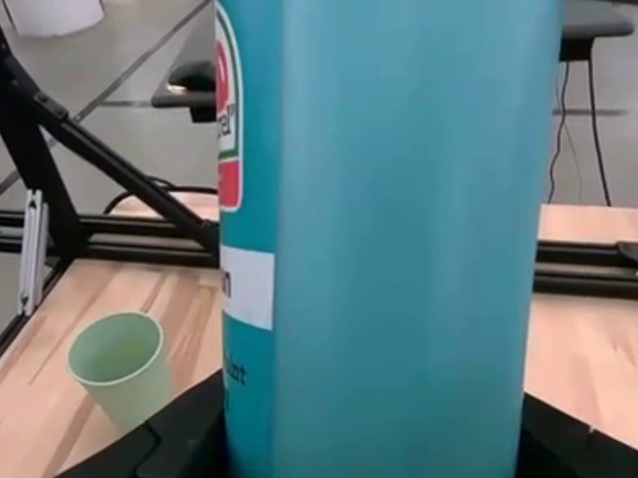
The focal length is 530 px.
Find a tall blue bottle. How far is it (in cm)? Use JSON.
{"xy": [393, 97], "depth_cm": 5.9}
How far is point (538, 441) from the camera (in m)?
0.071
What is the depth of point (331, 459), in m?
0.067
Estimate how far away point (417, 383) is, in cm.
6.5
